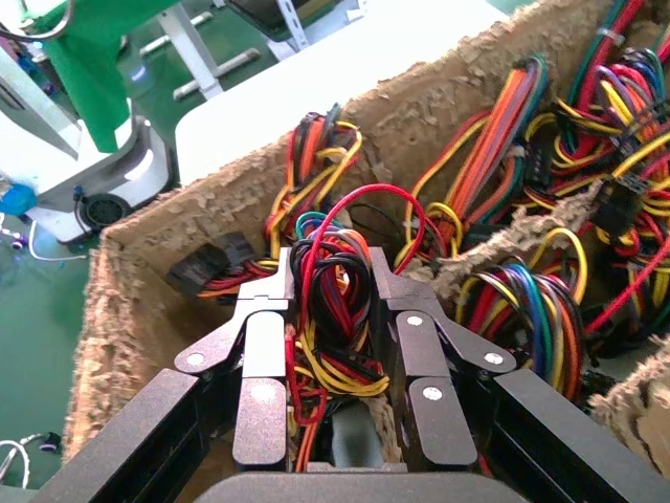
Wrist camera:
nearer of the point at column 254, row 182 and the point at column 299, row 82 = point at column 254, row 182
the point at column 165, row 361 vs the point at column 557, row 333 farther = point at column 165, row 361
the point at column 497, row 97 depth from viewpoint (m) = 0.26
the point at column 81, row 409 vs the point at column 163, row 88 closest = point at column 81, row 409
